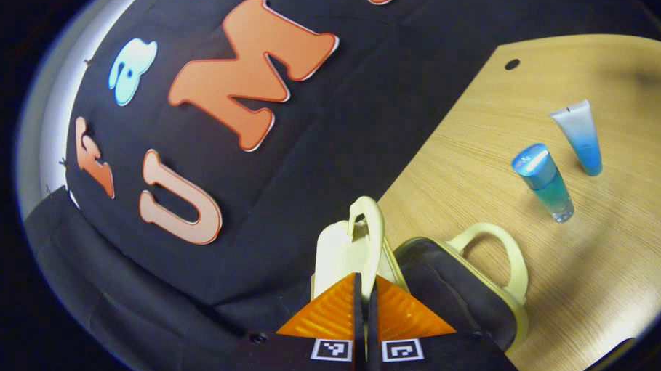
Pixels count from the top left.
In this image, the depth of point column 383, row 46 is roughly 0.505m.
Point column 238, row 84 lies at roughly 0.521m from the camera.
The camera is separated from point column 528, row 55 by 0.385m.
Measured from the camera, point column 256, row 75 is 0.517m away.
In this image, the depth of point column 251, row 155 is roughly 0.614m.
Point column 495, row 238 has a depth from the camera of 0.300m.
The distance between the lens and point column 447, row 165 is 0.532m.
